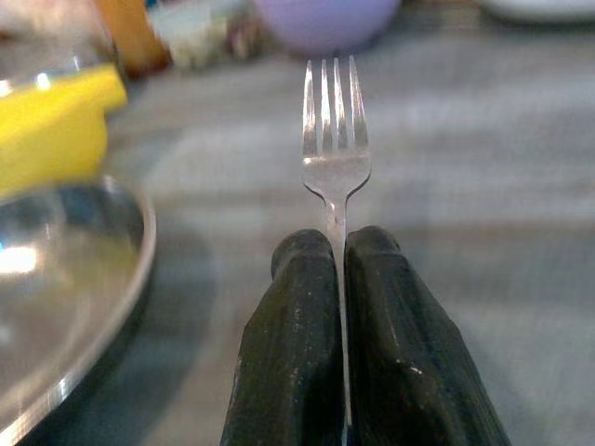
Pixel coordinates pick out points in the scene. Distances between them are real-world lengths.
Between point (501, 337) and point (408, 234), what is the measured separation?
0.050 m

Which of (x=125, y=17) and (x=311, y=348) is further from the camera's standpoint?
(x=125, y=17)

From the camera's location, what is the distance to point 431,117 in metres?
0.216

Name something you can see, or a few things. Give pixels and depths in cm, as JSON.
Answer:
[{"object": "fork", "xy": [335, 139], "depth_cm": 14.7}, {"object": "yellow bowl", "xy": [51, 126], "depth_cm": 20.0}, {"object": "counter", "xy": [483, 166], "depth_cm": 17.2}]

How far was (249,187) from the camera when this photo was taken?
199mm

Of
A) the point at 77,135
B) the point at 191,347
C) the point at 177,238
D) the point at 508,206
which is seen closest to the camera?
the point at 191,347

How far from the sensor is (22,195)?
183 millimetres

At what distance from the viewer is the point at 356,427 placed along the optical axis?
0.223 feet

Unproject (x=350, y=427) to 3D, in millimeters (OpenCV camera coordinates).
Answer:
(10, 39, 69)

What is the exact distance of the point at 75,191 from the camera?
0.177 meters

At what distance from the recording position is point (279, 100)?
0.282 meters

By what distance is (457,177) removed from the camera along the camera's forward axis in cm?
17.0

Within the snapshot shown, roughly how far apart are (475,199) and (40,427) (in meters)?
0.167

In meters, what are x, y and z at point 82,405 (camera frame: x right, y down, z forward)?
(-0.068, 0.059, 0.117)

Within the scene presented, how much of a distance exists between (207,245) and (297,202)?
46 millimetres

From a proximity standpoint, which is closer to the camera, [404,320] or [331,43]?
[404,320]

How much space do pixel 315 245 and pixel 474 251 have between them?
77 mm

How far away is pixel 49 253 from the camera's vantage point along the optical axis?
0.562 feet
